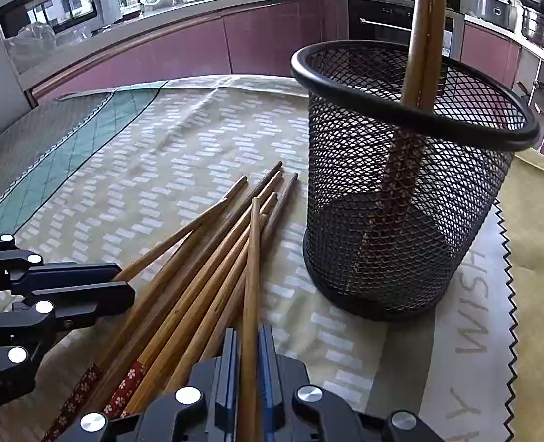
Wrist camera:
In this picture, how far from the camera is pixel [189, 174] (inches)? 8.3
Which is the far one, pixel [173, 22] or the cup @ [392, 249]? pixel [173, 22]
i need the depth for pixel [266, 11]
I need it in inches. 44.6
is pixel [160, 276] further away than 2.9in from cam Yes.
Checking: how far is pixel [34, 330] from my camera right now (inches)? 3.2
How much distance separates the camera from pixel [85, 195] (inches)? 8.2
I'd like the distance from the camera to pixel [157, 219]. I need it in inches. 7.1
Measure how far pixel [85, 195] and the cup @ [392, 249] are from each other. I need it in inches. 8.6
